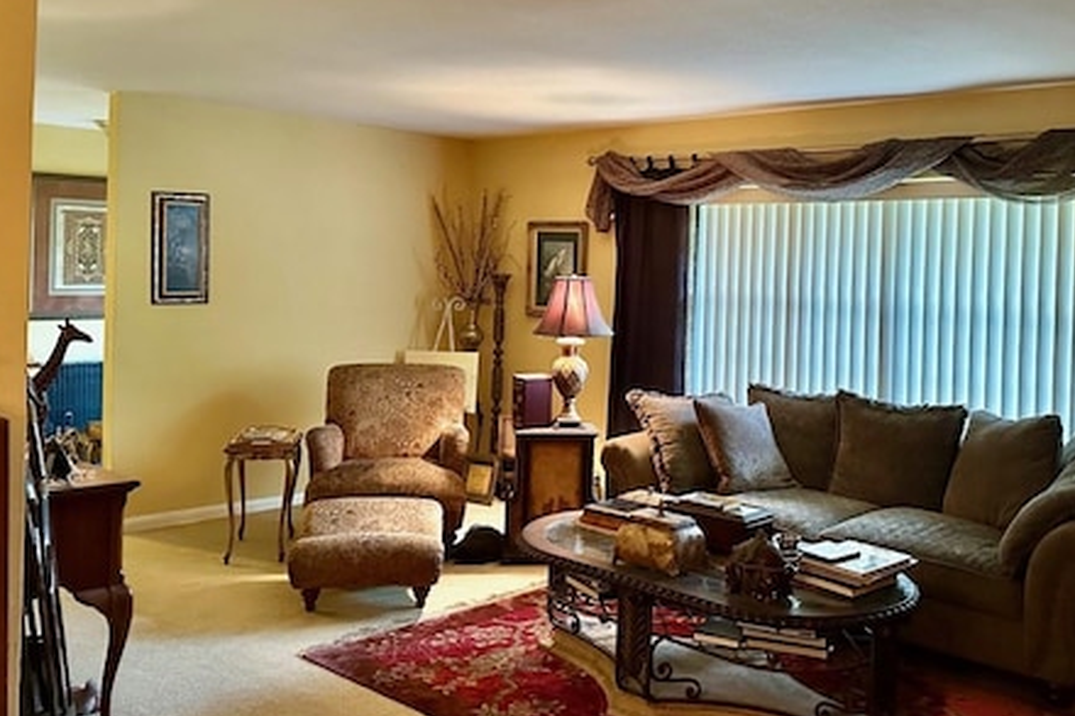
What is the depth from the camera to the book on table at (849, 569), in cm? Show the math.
Edge pixels: (799, 544), (915, 564)
Physical size across the line of sight ≈ 37.7 cm
Size in the image = √((915 − 799)² + (564 − 544)²) = 118 px
Focal length ≈ 1070 px
Depth = focal length × physical size / size in the image = 1070 × 37.7 / 118 = 341.9 cm
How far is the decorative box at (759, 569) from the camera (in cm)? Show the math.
Edge pixels: (765, 533), (765, 603)
Physical size across the line of sight ≈ 21.6 cm
Size in the image = 603 − 533 = 70 px
Depth = focal length × physical size / size in the image = 1070 × 21.6 / 70 = 330.2 cm
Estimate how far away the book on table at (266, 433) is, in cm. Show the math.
Edge pixels: (233, 438), (300, 435)
Physical size across the line of sight ≈ 34.8 cm
Size in the image = √((300 − 233)² + (438 − 435)²) = 67 px
Depth = focal length × physical size / size in the image = 1070 × 34.8 / 67 = 555.8 cm
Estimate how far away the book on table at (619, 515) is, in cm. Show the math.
Edge pixels: (583, 506), (650, 512)
Physical size across the line of sight ≈ 24.8 cm
Size in the image = √((650 − 583)² + (512 − 506)²) = 67 px
Depth = focal length × physical size / size in the image = 1070 × 24.8 / 67 = 396.1 cm
